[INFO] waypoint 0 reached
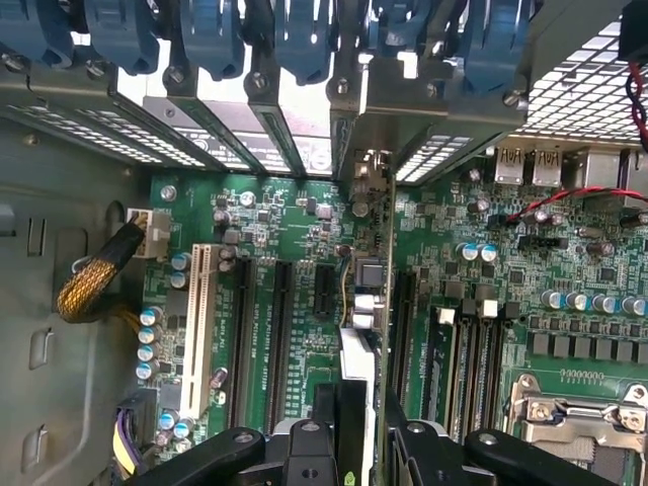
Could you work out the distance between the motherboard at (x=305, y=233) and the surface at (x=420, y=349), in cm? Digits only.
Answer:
8.5
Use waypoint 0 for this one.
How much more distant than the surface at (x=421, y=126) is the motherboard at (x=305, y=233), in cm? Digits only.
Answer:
10.4
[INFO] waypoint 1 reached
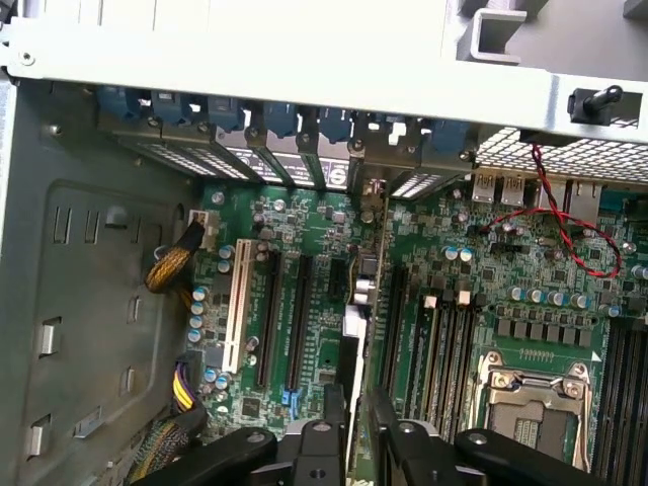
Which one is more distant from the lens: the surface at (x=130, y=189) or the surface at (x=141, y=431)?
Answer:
surface at (x=141, y=431)
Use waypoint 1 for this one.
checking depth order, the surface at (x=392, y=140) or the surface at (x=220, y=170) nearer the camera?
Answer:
surface at (x=392, y=140)
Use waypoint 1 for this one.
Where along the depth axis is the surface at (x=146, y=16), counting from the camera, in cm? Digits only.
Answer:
28.4
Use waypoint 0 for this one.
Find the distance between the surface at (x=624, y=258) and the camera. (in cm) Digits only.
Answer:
20.2
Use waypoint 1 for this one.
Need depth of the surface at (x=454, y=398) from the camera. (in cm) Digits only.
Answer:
26.0
